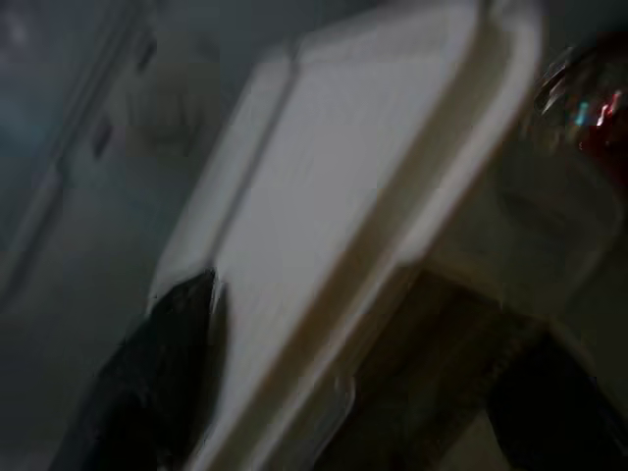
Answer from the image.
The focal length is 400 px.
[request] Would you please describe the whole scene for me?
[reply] A pale, off-white object with rounded edges and a raised rim lies diagonally across the middle of a dim view, with dark shapes at the lower left and lower right. A shiny, reddish rounded object is partly visible at the upper right, near something translucent. The left side shows a dull grey surface with some dark marks.
[request] What depth would a depth sensor at the camera report for pixel (130, 51) in cm? Digits only.
[reply] 34.8
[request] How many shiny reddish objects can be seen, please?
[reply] Just one.
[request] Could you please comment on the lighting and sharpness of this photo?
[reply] The photo is very dark and quite blurry.
